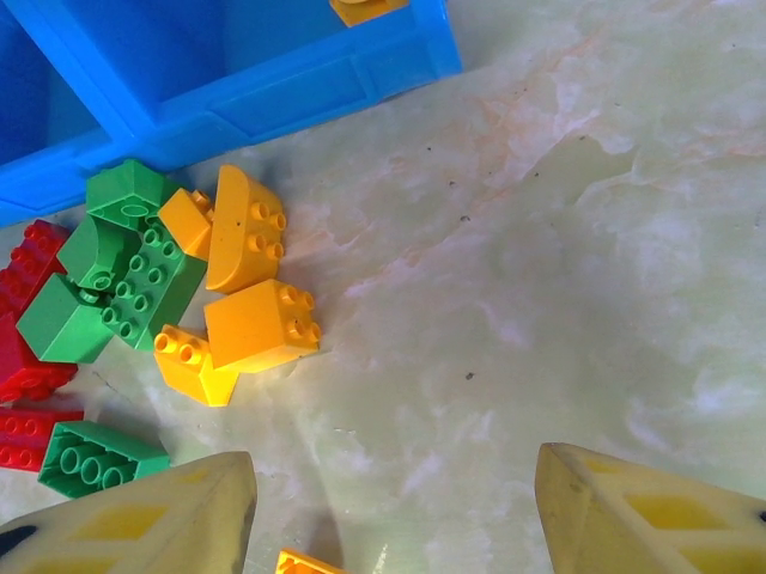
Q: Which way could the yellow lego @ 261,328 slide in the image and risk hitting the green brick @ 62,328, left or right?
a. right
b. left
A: b
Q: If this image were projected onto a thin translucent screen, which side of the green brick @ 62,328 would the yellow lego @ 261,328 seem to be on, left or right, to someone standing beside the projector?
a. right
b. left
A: a
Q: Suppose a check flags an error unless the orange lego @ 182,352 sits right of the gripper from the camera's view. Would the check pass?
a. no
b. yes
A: a
